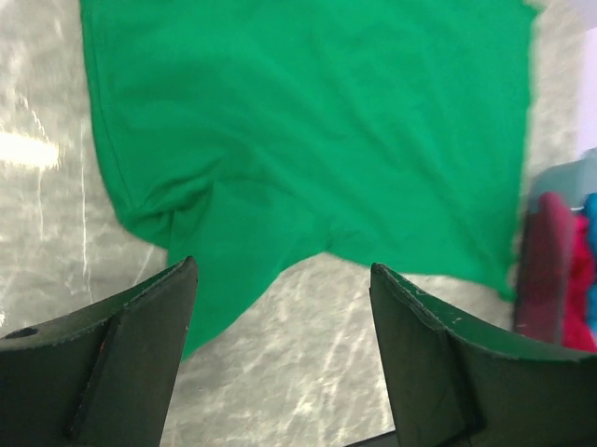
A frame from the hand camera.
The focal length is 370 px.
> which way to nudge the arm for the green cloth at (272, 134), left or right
Left.
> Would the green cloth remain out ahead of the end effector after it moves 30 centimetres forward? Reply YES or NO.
NO.
